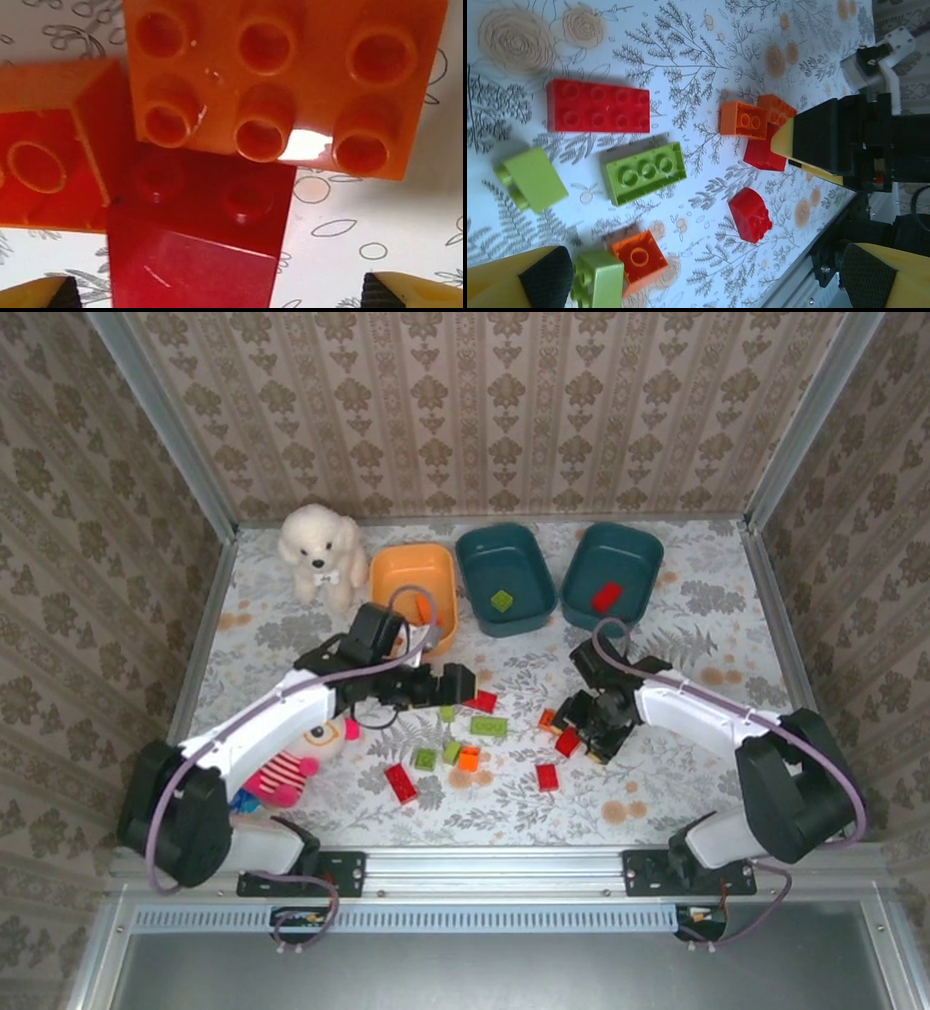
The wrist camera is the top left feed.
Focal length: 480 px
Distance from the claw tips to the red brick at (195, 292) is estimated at 0.006 meters.
